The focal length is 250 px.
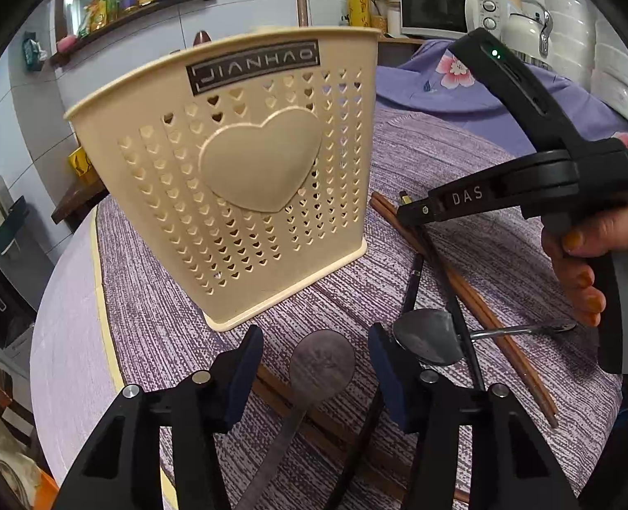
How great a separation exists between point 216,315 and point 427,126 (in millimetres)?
455

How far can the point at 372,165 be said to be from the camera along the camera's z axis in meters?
0.288

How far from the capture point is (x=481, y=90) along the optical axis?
47.2 cm

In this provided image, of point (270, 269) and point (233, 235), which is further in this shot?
point (270, 269)

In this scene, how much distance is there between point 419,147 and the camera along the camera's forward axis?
12.63 inches

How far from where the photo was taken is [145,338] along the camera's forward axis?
0.509 feet

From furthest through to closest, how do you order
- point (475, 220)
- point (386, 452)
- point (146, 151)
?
point (475, 220)
point (386, 452)
point (146, 151)

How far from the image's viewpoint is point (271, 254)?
0.143 meters

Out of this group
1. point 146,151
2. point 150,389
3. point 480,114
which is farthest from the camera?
point 480,114

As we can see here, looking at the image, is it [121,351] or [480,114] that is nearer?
[121,351]

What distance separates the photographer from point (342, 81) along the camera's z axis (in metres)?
0.094

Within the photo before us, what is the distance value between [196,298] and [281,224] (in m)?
0.065

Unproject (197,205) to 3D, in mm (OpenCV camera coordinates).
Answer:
(-49, -21, 98)

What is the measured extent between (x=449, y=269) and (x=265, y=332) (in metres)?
0.139

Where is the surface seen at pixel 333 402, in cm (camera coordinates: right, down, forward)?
(1.1, 8.0, 12.1)

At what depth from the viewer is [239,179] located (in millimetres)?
101

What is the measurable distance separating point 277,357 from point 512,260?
7.93 inches

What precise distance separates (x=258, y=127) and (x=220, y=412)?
0.337 ft

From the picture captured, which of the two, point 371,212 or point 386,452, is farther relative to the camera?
point 371,212

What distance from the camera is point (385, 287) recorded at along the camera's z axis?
0.551ft

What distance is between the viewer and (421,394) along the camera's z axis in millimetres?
65

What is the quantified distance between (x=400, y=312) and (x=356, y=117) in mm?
118

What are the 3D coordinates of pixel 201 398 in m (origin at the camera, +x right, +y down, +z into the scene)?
(-0.036, 0.045, 0.065)
